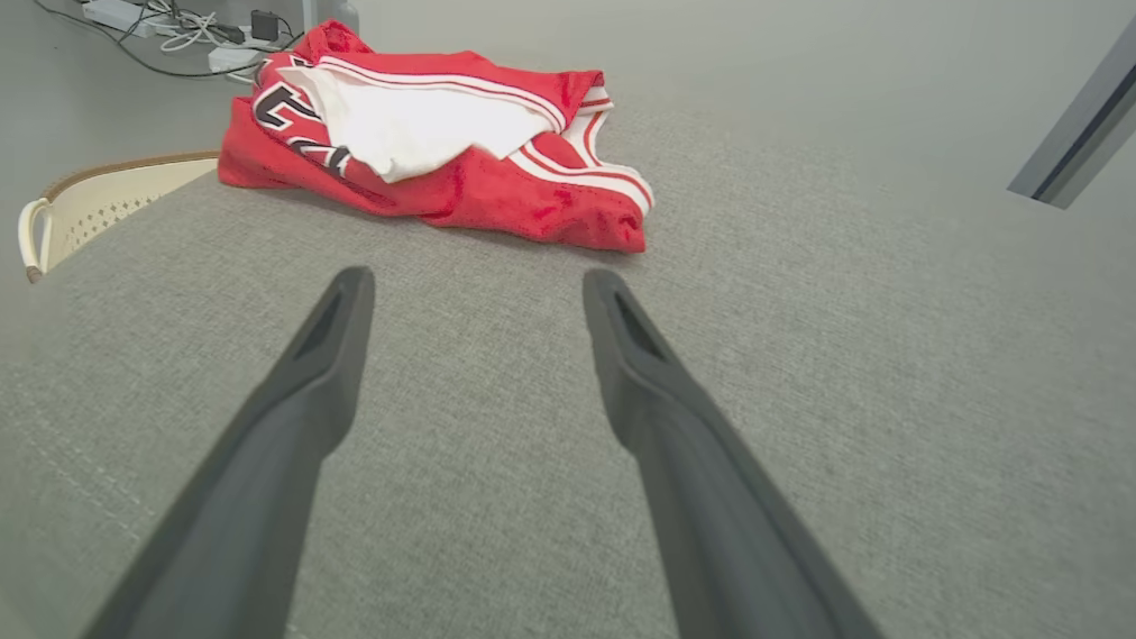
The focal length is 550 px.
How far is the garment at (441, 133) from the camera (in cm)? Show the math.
Physical size: about 19.6 cm
Edge pixels: (248, 97), (636, 171)
Size in the image = sqrt((636 - 248)^2 + (171 - 97)^2) = 395 px
Distance = focal length * physical size / size in the image = 550 * 19.6 / 395 = 27.3 cm
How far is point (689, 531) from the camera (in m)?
0.064
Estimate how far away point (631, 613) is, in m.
0.150
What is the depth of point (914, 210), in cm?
32.6
